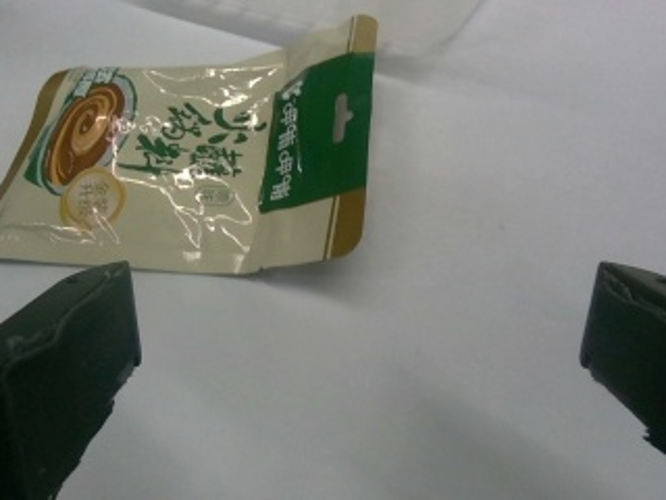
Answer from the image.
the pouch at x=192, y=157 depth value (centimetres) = 19.8
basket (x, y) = basket not found
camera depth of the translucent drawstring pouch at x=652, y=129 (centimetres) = can't see any translucent drawstring pouch
